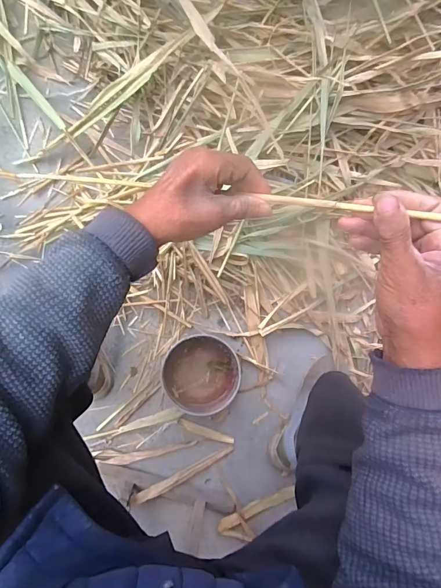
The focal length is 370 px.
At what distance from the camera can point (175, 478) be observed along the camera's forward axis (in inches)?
31.05

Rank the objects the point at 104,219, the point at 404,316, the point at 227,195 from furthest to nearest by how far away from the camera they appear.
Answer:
the point at 227,195, the point at 104,219, the point at 404,316

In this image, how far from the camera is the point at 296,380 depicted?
84.4 centimetres

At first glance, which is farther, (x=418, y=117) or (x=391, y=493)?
(x=418, y=117)

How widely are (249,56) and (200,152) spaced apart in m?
0.542

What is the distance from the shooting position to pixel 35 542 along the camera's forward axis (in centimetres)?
34.9

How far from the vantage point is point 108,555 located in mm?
365

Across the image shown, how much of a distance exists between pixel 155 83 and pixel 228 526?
3.119 feet

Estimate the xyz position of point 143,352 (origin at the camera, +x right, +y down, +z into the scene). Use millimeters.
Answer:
(-170, 131, 828)

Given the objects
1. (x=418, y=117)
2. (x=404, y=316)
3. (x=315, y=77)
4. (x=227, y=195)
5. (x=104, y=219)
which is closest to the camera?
(x=404, y=316)

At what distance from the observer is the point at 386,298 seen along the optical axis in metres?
0.288

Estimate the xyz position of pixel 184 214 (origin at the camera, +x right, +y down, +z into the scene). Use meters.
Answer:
(-0.031, -0.069, 0.322)

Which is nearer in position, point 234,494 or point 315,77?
point 315,77

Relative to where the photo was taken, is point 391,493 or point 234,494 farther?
point 234,494

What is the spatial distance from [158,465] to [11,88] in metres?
0.885

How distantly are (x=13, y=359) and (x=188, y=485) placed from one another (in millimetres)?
643

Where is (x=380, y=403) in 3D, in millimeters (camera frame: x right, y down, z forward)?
(132, 91, 307)

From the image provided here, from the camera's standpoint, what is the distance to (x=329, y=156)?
803mm

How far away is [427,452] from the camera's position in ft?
0.915

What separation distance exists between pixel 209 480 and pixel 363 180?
0.728m

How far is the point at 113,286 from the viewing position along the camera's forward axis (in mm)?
313

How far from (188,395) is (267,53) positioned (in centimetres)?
70.7

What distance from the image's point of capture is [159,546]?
1.347 feet
